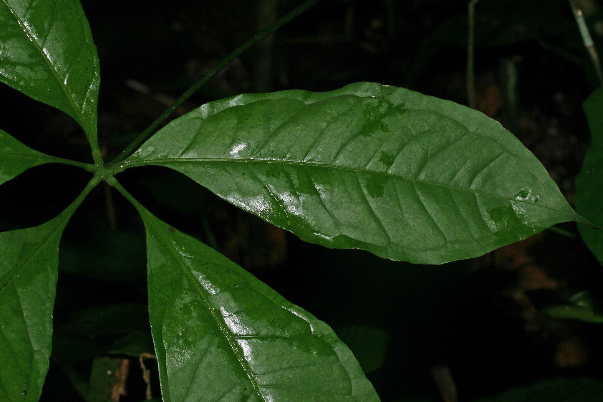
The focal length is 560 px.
- Compute the depth of the surface at (166,270) in camera coordinates.
- 15.2 cm
- Quick sanity check: the narrow elongated leaflet at (366,169) more than 31 cm out from the camera?
- no
- What's the distance to the surface at (484,176) from the camera position?
- 14.9 cm
- How far back from the lens is the surface at (296,196)?
- 15.2 cm
- Find the distance between the surface at (27,261) and the camera.
- 15.0 cm
- The surface at (166,270) from the narrow elongated leaflet at (366,169), distance?
- 6.1 cm
- How far apart are the surface at (484,176) and the surface at (27,261) in real space, point to point?
- 12.5 cm
